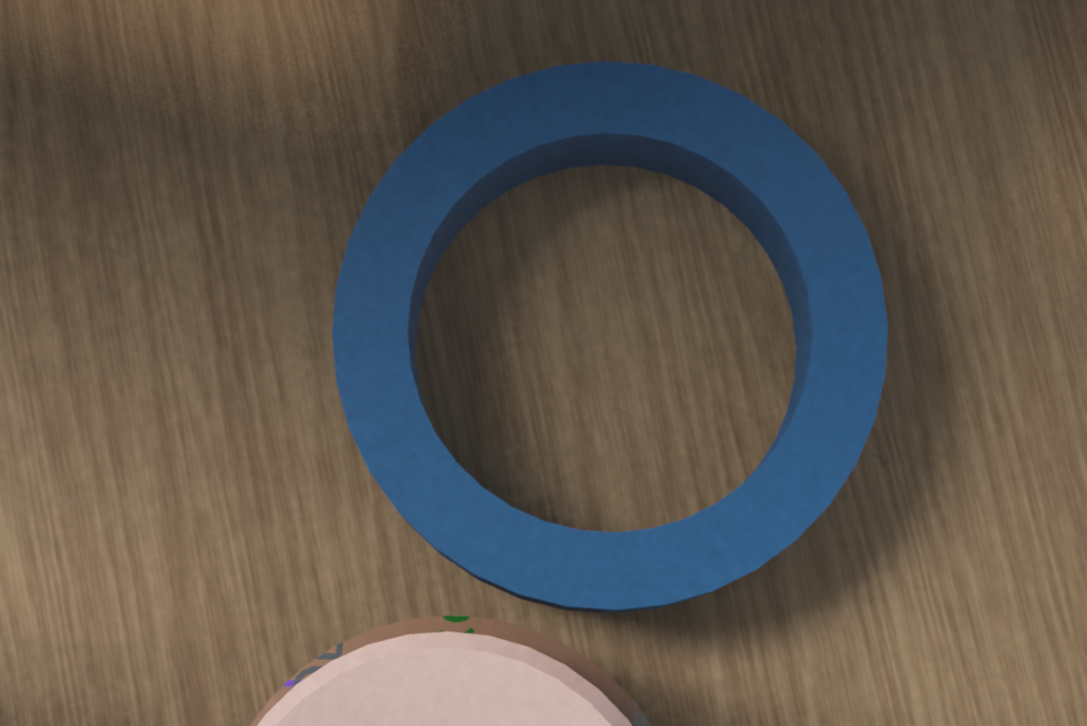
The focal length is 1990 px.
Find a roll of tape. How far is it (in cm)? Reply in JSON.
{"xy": [686, 150], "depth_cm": 38.0}
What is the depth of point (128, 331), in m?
0.398
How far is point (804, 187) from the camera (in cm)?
37.8
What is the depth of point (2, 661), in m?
0.388
